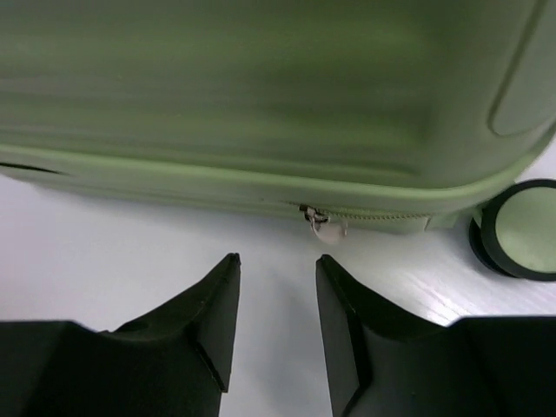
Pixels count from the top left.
(1) From this vantage point, how far off is the luggage seen at 261,87, in m? Number only.
Solution: 0.083
(2) Give the depth of pixel 362,311 relative to the camera. (in m) Number only.
Solution: 0.085
(3) Let me check the distance from pixel 137,200 to the luggage seen at 261,87. (in m) Number only.
Solution: 0.263
(4) Which one is farther, camera-wise: pixel 173,321 or pixel 295,285?
Solution: pixel 295,285
